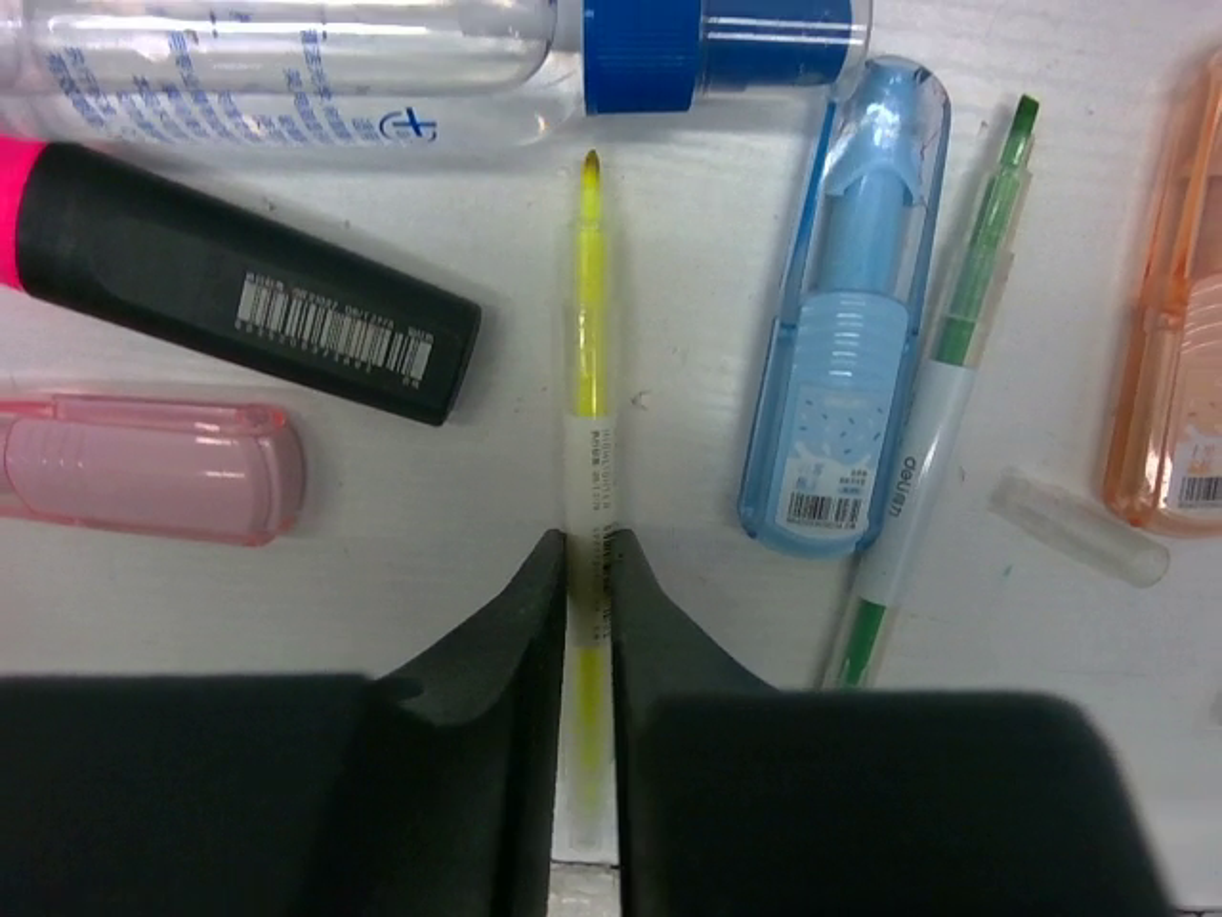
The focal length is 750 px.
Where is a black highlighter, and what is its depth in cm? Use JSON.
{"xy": [268, 297], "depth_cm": 12.4}
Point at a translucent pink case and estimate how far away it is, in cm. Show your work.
Pixel: (144, 470)
Opposite edges: (146, 533), (155, 398)
Size in pixels = sqrt((155 - 146)**2 + (533 - 398)**2) = 135 px
Real size ~ 2.6 cm
Depth = focal length * real size / size in pixels = 750 * 2.6 / 135 = 14.4 cm
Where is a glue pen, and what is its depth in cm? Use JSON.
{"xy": [289, 56], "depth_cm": 10.2}
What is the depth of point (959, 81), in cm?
12.6
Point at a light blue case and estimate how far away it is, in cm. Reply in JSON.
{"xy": [850, 304], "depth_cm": 12.5}
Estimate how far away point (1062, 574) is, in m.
0.153
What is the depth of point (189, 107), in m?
0.106
